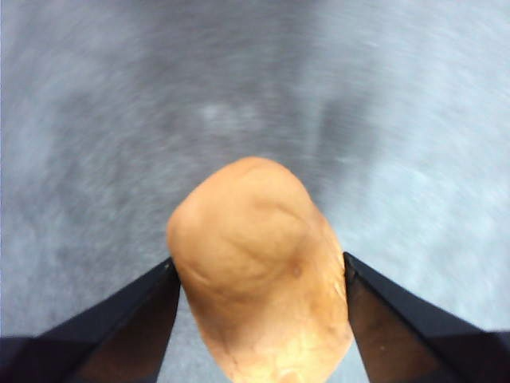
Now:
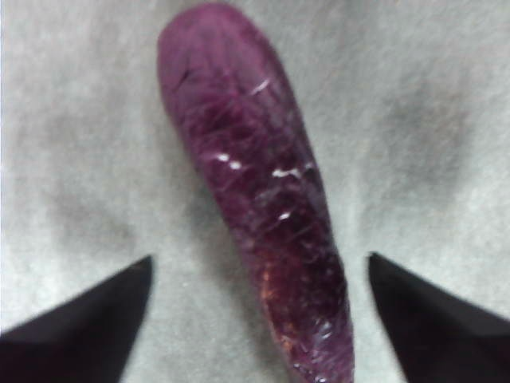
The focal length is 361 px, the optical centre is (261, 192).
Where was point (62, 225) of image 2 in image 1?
out of view
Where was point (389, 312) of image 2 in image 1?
on the gripper
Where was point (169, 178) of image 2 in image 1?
out of view
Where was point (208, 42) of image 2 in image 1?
moved
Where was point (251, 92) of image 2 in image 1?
moved
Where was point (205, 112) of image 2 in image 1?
moved
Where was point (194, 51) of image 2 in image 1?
moved
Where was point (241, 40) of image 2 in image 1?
moved
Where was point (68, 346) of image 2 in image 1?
on the gripper
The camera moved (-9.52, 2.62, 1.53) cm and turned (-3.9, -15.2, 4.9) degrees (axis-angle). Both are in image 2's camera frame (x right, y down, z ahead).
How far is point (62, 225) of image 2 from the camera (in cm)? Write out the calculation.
In image 1: out of view, so can't triangulate
Depth by eye: about 14.3 cm
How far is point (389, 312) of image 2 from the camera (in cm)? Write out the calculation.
In image 1: it moves with the camera, so can't triangulate
Depth by eye: about 11.5 cm
